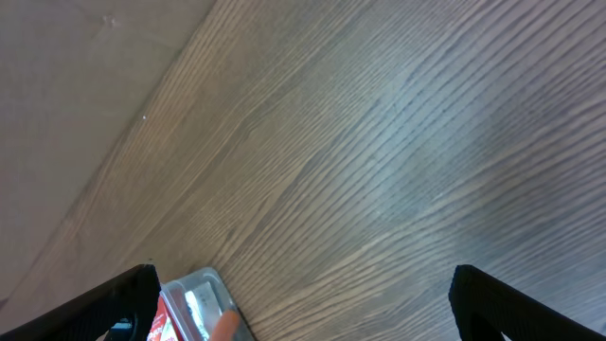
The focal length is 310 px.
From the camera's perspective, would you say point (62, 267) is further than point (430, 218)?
Yes

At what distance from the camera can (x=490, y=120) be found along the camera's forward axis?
0.953 feet

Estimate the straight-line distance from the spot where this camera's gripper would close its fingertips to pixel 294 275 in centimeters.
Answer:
32.2

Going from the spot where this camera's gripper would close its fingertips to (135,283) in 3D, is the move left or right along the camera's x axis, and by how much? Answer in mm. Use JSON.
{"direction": "left", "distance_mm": 45}

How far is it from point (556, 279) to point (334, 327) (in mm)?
237

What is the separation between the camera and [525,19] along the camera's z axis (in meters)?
0.272

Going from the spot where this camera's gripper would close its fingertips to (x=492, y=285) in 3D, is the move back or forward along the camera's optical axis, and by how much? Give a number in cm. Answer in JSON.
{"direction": "back", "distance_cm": 1.9}

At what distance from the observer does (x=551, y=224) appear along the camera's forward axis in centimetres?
27.6

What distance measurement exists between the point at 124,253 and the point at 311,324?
0.370 meters

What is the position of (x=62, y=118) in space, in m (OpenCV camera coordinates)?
(-0.337, -0.072, 0.432)

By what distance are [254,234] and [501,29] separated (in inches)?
14.17

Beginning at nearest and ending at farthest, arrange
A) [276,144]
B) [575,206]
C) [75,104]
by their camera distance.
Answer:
[575,206]
[276,144]
[75,104]

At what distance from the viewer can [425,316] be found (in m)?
0.332

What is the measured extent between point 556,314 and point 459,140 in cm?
27.0

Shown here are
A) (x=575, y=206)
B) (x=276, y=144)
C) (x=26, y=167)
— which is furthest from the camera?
(x=26, y=167)

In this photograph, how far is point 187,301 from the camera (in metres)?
0.388

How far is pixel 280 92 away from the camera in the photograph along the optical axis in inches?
15.20

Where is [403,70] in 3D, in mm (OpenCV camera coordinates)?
(108, -103, 321)

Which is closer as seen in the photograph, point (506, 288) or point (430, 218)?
point (506, 288)

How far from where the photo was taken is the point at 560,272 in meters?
0.277

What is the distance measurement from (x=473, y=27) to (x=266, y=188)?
11.36 inches

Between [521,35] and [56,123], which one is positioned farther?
[56,123]

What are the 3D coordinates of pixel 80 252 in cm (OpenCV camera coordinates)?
(-44.5, 16.8, 61.4)

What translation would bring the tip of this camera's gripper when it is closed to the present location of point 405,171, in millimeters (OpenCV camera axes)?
(113, -32, 234)

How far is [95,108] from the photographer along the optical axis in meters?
0.452

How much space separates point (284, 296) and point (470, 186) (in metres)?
0.266

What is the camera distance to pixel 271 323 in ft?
1.387
